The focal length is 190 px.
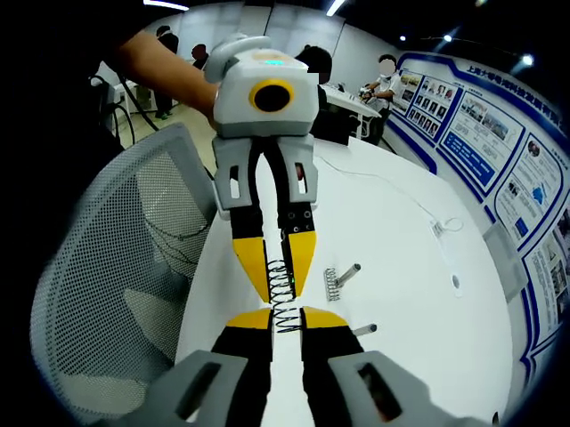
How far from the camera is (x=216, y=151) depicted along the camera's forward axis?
0.434 feet

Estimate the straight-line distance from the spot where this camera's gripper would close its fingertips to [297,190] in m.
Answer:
0.084

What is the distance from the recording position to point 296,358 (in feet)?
0.622

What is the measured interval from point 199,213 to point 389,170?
0.658m

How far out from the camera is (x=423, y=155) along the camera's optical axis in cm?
236.9

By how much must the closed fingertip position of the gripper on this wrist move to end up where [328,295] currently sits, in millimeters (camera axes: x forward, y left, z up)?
(134, -55, -51)

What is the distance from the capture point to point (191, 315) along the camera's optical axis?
194 millimetres

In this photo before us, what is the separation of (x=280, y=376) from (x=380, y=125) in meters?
2.704

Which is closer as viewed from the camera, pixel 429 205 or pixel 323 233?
pixel 323 233

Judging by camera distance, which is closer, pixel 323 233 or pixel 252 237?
pixel 252 237

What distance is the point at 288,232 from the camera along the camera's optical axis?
134 mm

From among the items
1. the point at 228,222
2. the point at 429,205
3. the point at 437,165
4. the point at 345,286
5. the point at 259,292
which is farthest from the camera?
the point at 437,165

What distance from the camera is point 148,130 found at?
76.52 inches

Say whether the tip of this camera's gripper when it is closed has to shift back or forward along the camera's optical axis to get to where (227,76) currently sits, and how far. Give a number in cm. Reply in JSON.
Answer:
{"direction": "back", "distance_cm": 3.9}

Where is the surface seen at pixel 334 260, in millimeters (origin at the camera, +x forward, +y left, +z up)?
(304, -78, -67)

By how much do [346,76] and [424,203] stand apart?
4.402 m

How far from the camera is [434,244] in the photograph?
0.406m

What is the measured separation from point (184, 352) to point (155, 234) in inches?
6.79

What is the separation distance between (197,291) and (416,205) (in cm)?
63.7

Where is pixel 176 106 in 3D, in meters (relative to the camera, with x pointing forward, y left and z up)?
(2.730, 2.217, 2.269)

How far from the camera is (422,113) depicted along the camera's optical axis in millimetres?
2261

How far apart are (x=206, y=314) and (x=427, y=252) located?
492 mm

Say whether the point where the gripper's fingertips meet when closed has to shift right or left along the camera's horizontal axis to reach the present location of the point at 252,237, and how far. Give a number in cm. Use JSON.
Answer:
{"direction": "left", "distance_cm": 2.9}

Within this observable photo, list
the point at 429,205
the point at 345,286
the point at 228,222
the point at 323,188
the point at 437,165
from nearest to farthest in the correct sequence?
the point at 345,286, the point at 228,222, the point at 323,188, the point at 429,205, the point at 437,165

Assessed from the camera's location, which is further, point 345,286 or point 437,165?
point 437,165

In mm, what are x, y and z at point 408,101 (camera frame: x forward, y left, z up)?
(2622, -2410, 2380)

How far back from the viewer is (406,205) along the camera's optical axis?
1.622 feet
